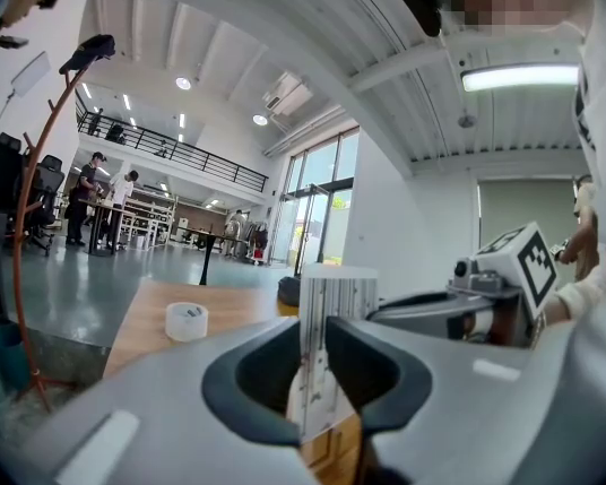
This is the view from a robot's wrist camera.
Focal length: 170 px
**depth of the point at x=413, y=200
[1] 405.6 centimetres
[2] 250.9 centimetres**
2

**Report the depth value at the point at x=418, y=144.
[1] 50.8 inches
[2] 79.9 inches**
2

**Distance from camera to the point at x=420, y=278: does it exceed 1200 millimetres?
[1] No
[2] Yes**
2

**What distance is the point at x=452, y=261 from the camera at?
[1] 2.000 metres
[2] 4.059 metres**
1

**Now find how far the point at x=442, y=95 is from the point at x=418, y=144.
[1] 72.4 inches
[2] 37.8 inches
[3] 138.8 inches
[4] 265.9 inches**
2

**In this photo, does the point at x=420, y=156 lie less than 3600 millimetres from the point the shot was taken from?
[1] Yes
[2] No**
1

